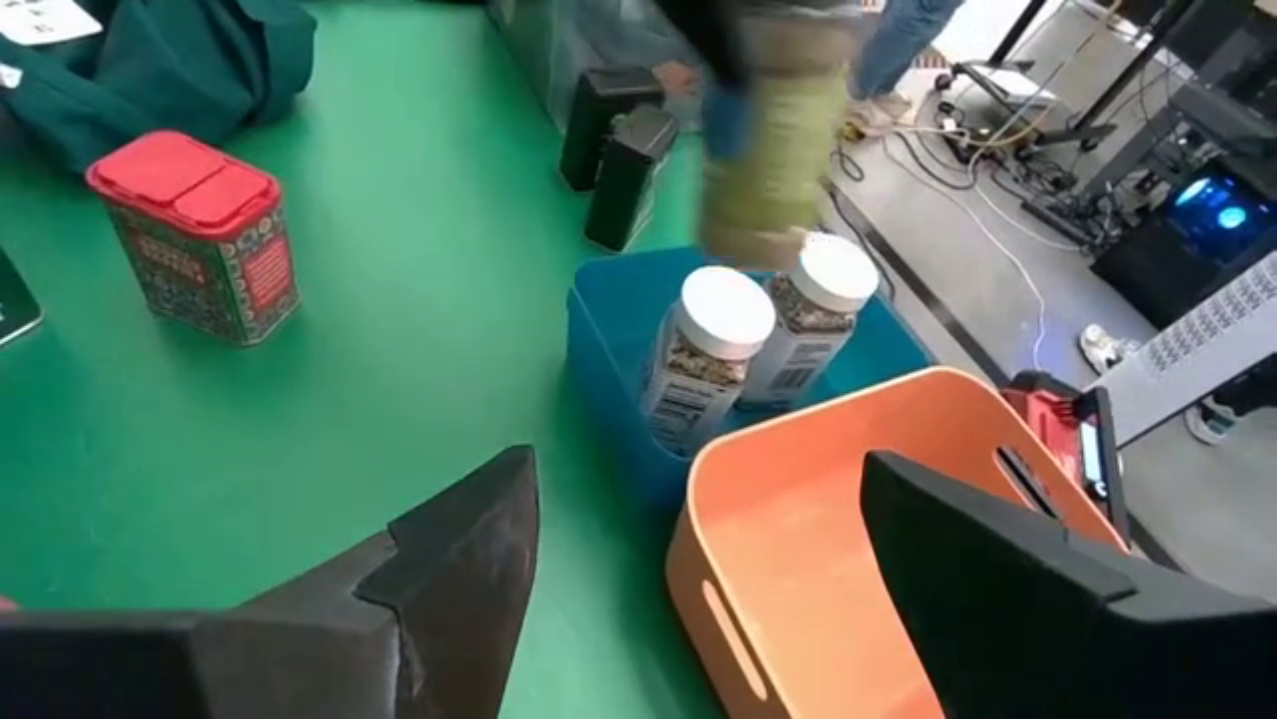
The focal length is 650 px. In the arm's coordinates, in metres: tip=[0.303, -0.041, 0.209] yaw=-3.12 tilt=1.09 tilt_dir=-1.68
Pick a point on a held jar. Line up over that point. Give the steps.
Held jar: pixel (769, 148)
Spot straight below the gripper: below the image
Offset right in the image ~ 0.031 m
Offset up in the image ~ 0.128 m
Image right, in the arm's axes = (cos(yaw), sin(yaw)) = (cos(-3.12), sin(-3.12)) = (-1.000, -0.022)
Image up, in the arm's axes = (-sin(yaw), cos(yaw)) = (0.022, -1.000)
Move = offset right * image right + offset up * image up = 0.031 * (-1.000, -0.022) + 0.128 * (0.022, -1.000) = (-0.028, -0.129) m
Goal = tip + move = (0.303, -0.041) + (-0.028, -0.129) = (0.275, -0.170) m
Length of the move = sqrt((-0.028)**2 + (-0.129)**2) = 0.132 m
Lined up already (within 0.02 m)? 0.132 >= 0.02, so no
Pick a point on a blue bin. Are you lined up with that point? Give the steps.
Blue bin: pixel (621, 380)
Spot straight below the gripper: below the image
Offset right in the image ~ 0.012 m
Offset up in the image ~ 0.138 m
Image right, in the arm's axes = (cos(yaw), sin(yaw)) = (cos(-3.12), sin(-3.12)) = (-1.000, -0.022)
Image up, in the arm's axes = (-sin(yaw), cos(yaw)) = (0.022, -1.000)
Move = offset right * image right + offset up * image up = 0.012 * (-1.000, -0.022) + 0.138 * (0.022, -1.000) = (-0.009, -0.138) m
Goal = tip + move = (0.303, -0.041) + (-0.009, -0.138) = (0.294, -0.179) m
Length of the move = sqrt((-0.009)**2 + (-0.138)**2) = 0.138 m
Lined up (within 0.02 m)? 0.138 >= 0.02, so no
